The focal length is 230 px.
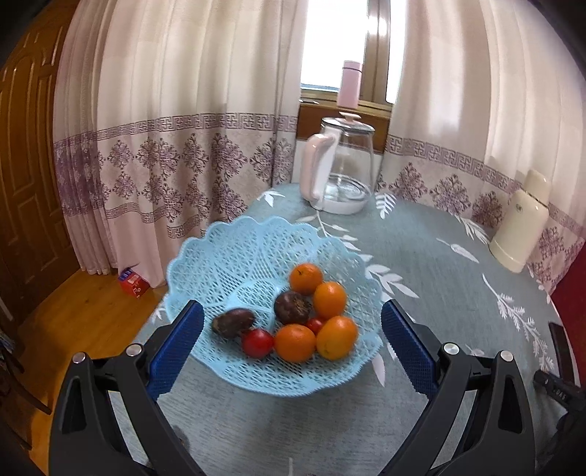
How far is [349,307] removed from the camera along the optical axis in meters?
0.238

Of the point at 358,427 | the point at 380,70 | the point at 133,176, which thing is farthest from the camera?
the point at 133,176

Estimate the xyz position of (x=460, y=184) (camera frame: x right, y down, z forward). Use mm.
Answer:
(510, -168, 524)

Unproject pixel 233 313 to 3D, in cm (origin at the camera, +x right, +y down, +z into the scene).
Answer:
(-5.1, 6.4, 18.7)

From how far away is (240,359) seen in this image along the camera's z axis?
0.179 m

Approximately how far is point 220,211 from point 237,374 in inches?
27.25

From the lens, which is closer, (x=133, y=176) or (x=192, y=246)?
(x=192, y=246)

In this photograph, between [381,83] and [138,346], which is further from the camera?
[381,83]

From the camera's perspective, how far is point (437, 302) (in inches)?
10.61

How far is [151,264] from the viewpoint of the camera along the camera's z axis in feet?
3.394

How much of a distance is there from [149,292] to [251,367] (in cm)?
122.4

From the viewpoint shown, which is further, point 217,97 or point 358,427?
point 217,97

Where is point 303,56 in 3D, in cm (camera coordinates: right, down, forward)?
(3.5, -52.5, 48.8)

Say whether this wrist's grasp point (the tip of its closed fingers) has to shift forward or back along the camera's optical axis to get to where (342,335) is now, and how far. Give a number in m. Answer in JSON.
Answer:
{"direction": "forward", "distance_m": 0.047}

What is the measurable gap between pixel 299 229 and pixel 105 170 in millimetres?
1048

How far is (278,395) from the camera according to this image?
124 millimetres

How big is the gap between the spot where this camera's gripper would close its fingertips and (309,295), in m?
0.123

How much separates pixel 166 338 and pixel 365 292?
21.2 centimetres

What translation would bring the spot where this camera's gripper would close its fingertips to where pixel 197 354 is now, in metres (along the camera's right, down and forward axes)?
(-0.069, 0.050, 0.011)

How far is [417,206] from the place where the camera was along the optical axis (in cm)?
53.5

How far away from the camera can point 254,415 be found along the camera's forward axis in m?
0.144

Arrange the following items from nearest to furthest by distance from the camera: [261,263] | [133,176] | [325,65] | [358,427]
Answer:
[358,427] < [261,263] < [325,65] < [133,176]

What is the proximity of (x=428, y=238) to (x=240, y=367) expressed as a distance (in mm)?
424

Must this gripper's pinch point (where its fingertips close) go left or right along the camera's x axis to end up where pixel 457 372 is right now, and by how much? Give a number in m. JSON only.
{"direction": "right", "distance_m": 0.056}

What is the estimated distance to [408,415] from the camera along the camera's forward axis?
14.2 cm

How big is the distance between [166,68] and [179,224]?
0.568m

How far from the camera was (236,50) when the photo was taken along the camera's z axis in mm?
466
